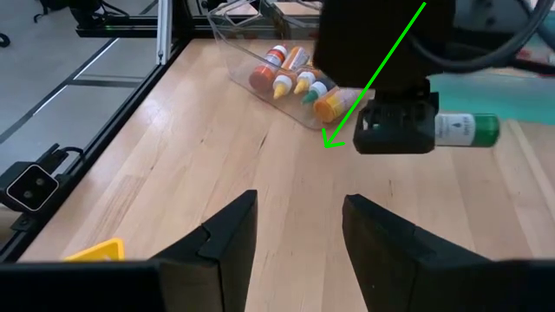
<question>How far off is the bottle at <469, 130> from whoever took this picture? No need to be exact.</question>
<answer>about 8 inches</answer>
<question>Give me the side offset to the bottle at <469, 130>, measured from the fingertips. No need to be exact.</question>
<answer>right 5 inches</answer>
